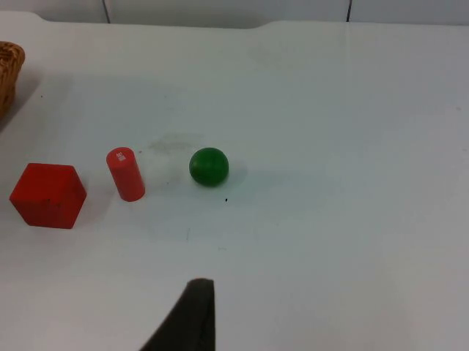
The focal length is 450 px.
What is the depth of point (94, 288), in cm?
42.5
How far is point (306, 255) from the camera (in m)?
0.44
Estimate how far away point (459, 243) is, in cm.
44.4
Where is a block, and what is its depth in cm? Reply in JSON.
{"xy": [47, 194], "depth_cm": 43.8}
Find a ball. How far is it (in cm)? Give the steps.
Pixel: (209, 167)
Edge pixels: (189, 167), (229, 167)
Size in pixels = 229 − 189 = 40 px
True size ≈ 4.3 cm
Depth = focal length × true size / size in pixels = 450 × 4.3 / 40 = 48.4 cm
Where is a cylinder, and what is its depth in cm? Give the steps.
Pixel: (127, 174)
Edge pixels: (113, 179), (139, 169)
Size in pixels = √((139 − 113)² + (179 − 169)²) = 28 px
True size ≈ 2.8 cm
Depth = focal length × true size / size in pixels = 450 × 2.8 / 28 = 45.0 cm
